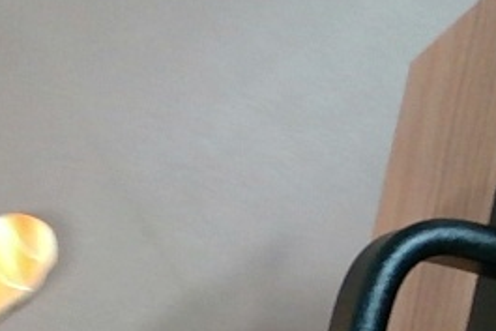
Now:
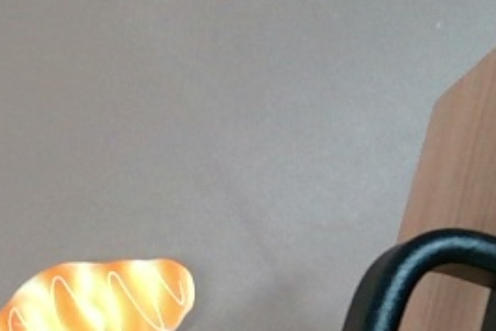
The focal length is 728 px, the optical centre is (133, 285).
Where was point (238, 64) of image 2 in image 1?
[85, 1]
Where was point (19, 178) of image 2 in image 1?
out of view
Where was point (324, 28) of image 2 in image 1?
out of view
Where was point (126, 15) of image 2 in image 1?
out of view
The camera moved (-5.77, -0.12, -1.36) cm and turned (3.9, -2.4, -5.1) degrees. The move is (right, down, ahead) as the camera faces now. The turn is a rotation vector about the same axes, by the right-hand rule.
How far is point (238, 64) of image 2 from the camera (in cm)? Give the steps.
Match in image 1: (85, 1)
Lens distortion: small
With the camera's turn undone = (85, 1) rotated by (-3.9, 2.4, 5.1) degrees = (139, 55)
Parallax in x = 139 - 238 = -99 px
Pixels from centre = 139 - 133 = 6 px
Depth = (focal length * move right - pixels from centre * move ahead) / parallax = (728 * (-5.77) - 6 * (-1.36)) / (-99) = (-4200.56 - (-8.16)) / (-99) = -4192.4 / (-99) = 42.3 cm
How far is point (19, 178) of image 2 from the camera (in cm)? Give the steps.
Match in image 1: out of view, so can't triangulate
Estimated depth ≈ 41.2 cm
